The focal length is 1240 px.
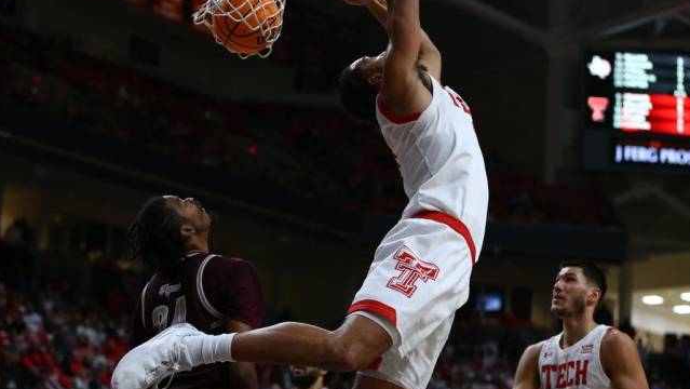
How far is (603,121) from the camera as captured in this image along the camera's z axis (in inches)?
1011

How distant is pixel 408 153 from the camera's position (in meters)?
5.29

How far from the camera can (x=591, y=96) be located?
84.5ft

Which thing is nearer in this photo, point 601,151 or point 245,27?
point 245,27

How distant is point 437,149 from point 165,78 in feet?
83.9

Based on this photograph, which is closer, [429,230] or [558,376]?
[429,230]

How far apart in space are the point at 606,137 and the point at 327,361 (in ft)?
71.4

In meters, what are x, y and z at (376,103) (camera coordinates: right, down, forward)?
(0.13, -0.39, 5.31)

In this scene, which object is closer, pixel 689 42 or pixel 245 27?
pixel 245 27

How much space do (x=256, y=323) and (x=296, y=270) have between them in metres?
25.2

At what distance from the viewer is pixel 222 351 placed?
15.3ft

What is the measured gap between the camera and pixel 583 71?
2607cm

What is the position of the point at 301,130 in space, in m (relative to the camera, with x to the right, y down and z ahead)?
(-1.04, -1.54, 29.70)

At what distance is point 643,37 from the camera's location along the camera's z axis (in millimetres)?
28734

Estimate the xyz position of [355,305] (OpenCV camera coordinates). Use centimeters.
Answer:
(4, 44, 496)

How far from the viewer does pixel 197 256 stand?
5127mm

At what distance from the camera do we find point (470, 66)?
31.2 meters

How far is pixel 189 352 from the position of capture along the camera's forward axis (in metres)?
4.68

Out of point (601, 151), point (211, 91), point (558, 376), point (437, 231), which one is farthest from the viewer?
point (211, 91)

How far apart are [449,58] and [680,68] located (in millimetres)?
7356

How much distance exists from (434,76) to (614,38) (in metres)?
24.0

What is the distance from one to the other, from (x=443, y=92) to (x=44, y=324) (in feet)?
47.4

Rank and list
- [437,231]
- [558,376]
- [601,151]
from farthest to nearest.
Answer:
[601,151] → [558,376] → [437,231]
